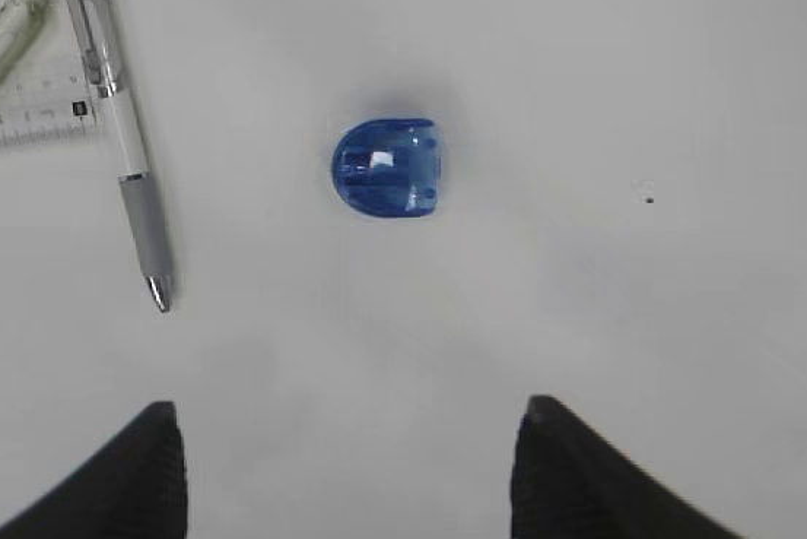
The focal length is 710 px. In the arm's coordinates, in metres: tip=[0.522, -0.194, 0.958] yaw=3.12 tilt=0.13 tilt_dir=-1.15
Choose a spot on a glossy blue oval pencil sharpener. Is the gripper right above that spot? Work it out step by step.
Glossy blue oval pencil sharpener: at (387, 161)
Going straight down, the gripper lands at: (361, 212)
Offset right in the picture ≈ 0.010 m
Offset up in the picture ≈ 0.019 m
Picture right, in the arm's axes = (cos(yaw), sin(yaw)) = (cos(3.12), sin(3.12)) = (-1.000, 0.022)
Picture up, in the arm's axes = (-sin(yaw), cos(yaw)) = (-0.022, -1.000)
Move = offset right × picture right + offset up × picture up = 0.010 × (-1.000, 0.022) + 0.019 × (-0.022, -1.000) = (-0.010, -0.019) m
New position = tip + move = (0.522, -0.194) + (-0.010, -0.019) = (0.512, -0.213) m
Distance to move = √((-0.010)² + (-0.019)²) = 0.021 m
Lined up (within 0.02 m)? 0.021 ≥ 0.02, so no
